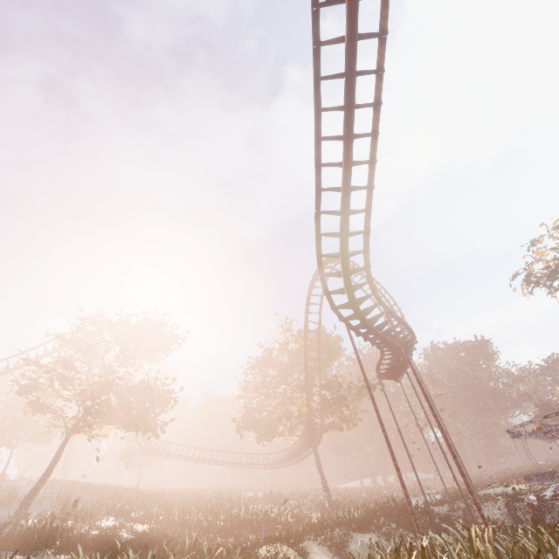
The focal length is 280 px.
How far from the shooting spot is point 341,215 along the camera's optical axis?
10953mm

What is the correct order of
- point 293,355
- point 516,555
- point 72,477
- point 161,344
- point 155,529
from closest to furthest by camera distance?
point 516,555, point 155,529, point 161,344, point 293,355, point 72,477

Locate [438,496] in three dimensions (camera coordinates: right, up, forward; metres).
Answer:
(18.81, -25.75, 33.16)

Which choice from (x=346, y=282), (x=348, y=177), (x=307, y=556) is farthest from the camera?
(x=307, y=556)

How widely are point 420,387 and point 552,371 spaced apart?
263 feet

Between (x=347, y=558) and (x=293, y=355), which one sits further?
(x=293, y=355)

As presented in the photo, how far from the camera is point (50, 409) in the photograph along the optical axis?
68.2ft

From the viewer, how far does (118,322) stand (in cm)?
2344

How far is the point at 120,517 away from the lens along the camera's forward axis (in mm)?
23188

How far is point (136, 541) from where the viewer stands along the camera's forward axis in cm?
1441

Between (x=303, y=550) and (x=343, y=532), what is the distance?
267 cm

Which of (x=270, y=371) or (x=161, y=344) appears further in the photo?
(x=270, y=371)

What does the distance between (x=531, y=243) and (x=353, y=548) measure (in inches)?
1707

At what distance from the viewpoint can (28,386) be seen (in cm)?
1972

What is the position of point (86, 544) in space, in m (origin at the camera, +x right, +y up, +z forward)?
(-9.56, -13.16, 13.88)

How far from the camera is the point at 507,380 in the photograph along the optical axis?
2502 inches

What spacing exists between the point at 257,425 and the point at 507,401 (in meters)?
58.5

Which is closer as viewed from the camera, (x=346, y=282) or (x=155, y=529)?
(x=346, y=282)

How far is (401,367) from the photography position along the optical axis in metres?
18.5

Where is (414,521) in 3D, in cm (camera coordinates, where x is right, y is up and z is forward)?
(470, -841, 973)

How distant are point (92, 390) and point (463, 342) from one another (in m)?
77.3

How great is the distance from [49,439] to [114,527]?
118 ft
